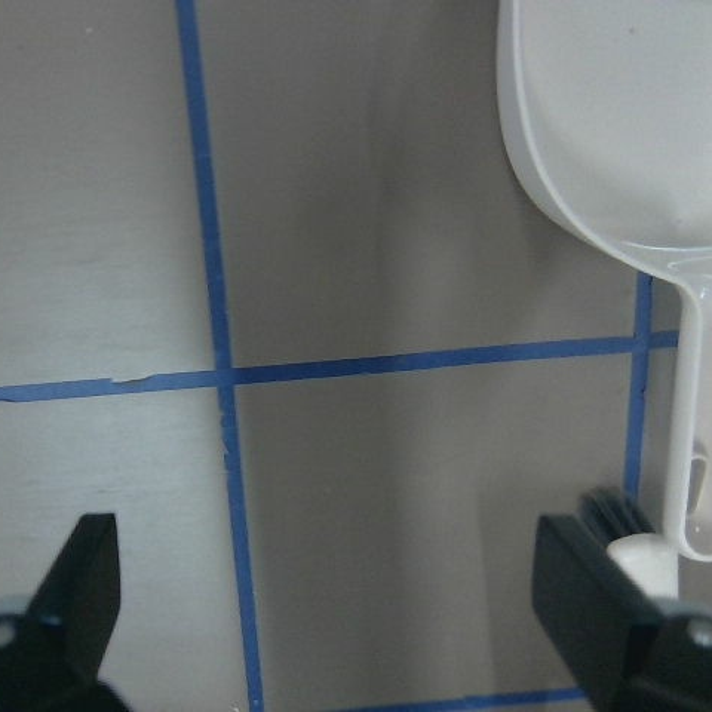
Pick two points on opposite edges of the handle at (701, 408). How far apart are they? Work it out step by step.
True size: about 15.4 cm
Edge pixels: (701, 281), (701, 559)
Size in pixels = 559 - 281 = 278 px
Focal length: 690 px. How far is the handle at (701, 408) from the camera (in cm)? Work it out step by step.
Depth = focal length * true size / size in pixels = 690 * 15.4 / 278 = 38.2 cm
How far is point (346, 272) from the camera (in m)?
0.379
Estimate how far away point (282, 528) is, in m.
0.409
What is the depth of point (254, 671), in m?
0.426
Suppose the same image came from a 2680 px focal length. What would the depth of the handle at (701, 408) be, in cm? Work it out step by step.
Depth = focal length * true size / size in pixels = 2680 * 15.4 / 278 = 148.5 cm
